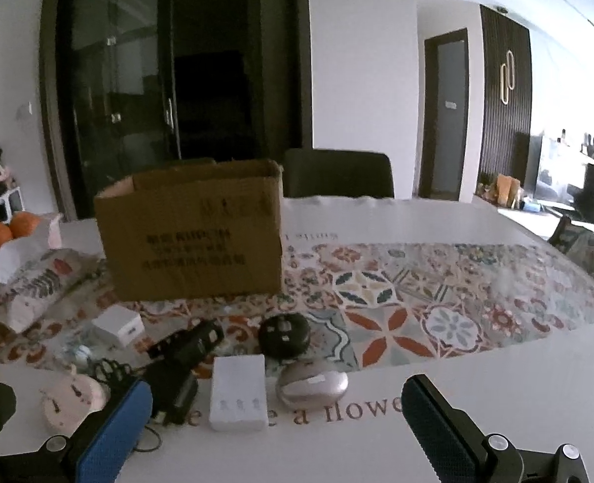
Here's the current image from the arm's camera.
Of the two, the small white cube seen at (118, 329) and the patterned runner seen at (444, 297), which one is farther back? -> That's the patterned runner.
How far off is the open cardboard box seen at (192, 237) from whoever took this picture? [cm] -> 34.2cm from the camera.
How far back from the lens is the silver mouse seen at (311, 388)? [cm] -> Roughly 22.3cm from the viewpoint.
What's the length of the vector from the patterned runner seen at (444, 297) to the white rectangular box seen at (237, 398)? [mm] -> 313mm or so.
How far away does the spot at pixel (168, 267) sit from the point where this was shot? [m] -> Around 0.355m.
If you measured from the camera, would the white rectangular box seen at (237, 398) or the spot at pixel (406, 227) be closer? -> Looks like the white rectangular box seen at (237, 398).
